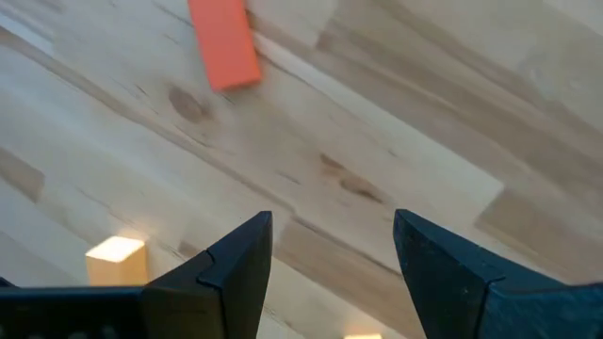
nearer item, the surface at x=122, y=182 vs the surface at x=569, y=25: The surface at x=569, y=25.
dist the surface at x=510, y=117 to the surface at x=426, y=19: 2.9 in.
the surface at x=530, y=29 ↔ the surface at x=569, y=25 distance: 0.7 in.
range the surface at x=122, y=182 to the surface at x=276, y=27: 6.6 in.
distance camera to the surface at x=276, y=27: 7.3 in.
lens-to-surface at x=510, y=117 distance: 6.9 in.
